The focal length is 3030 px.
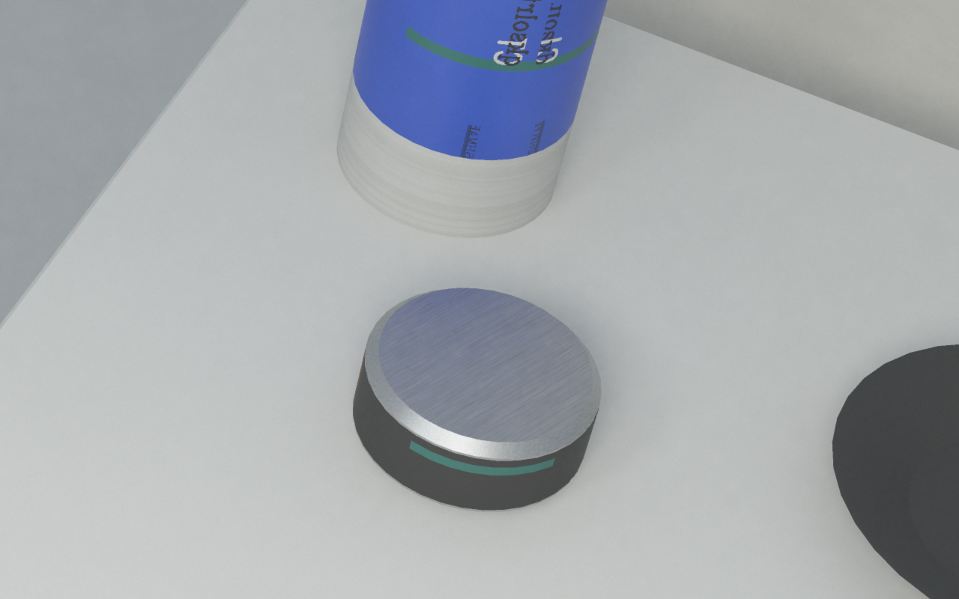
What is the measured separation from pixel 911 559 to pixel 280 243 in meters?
0.265

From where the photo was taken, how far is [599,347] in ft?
3.728

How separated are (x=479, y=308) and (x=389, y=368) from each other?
4.9 centimetres

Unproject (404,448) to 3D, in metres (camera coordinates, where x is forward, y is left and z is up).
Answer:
(1.048, 0.026, -0.052)

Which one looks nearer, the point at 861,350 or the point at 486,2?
the point at 486,2

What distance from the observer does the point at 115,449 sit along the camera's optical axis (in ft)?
3.446

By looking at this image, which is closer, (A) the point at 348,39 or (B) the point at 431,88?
(B) the point at 431,88

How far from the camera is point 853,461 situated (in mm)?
1092

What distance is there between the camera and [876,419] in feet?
3.653

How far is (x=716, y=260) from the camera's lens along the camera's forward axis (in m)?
1.186

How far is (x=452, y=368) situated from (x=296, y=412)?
6.1 centimetres

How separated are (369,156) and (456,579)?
196mm

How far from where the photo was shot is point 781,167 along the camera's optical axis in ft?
4.057

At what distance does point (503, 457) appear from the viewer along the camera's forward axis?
40.92 inches

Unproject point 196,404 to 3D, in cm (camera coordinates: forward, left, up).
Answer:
(107.4, 10.0, -3.7)

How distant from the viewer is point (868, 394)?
1116mm

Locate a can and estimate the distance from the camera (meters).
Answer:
(476,399), 1.052 meters

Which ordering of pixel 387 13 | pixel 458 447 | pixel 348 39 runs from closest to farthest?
pixel 458 447 → pixel 387 13 → pixel 348 39
